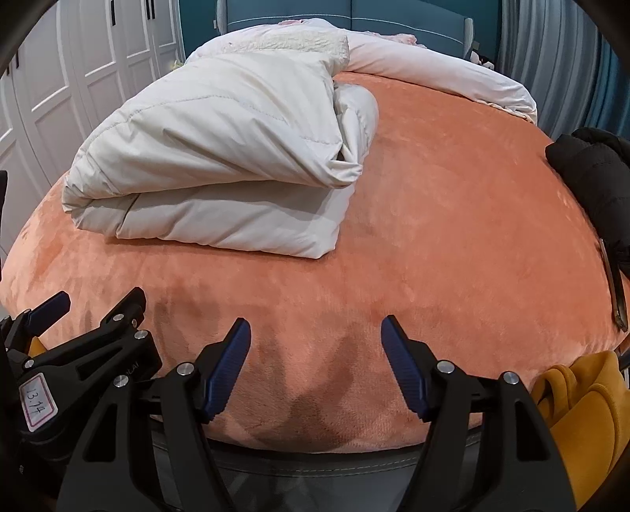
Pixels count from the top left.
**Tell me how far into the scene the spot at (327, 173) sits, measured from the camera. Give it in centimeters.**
13

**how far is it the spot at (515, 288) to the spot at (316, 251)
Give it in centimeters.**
17

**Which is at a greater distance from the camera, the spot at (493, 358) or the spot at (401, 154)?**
spot at (401, 154)

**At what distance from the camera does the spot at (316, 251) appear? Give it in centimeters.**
16

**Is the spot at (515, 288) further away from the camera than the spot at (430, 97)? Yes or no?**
no

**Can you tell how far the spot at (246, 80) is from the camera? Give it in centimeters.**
13

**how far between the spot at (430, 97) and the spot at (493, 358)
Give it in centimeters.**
67

